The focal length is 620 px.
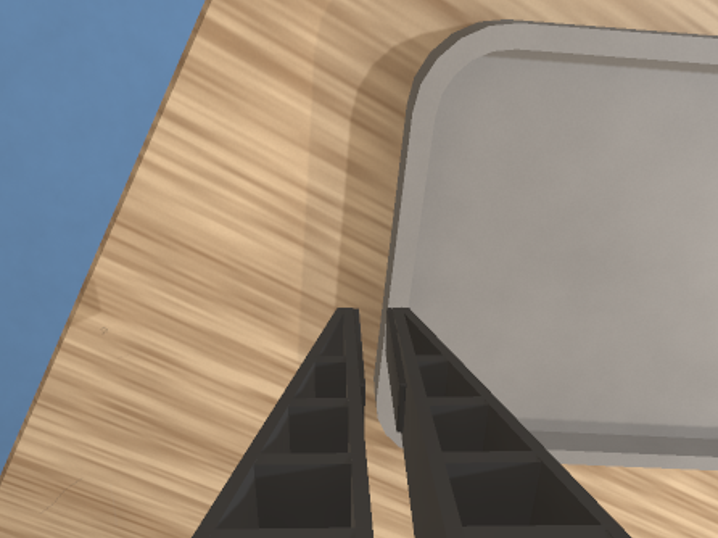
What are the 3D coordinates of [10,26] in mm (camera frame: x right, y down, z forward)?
(-582, -404, 1023)

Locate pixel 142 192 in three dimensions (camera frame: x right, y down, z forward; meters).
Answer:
(-0.073, -0.026, 0.207)

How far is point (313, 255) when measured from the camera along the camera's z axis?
8.68 inches

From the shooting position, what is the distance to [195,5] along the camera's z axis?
1.026m

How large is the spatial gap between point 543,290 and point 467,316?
28 millimetres

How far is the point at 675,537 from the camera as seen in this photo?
292 millimetres

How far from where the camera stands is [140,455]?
25.6 centimetres

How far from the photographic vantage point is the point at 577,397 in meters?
0.250

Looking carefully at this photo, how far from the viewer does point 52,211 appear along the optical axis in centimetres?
116.7

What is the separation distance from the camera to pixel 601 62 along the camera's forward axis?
0.194 meters

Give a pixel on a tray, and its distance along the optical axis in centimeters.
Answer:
(636, 240), 22.1 centimeters

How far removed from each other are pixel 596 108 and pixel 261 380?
0.502 ft

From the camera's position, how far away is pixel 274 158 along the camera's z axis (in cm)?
20.4
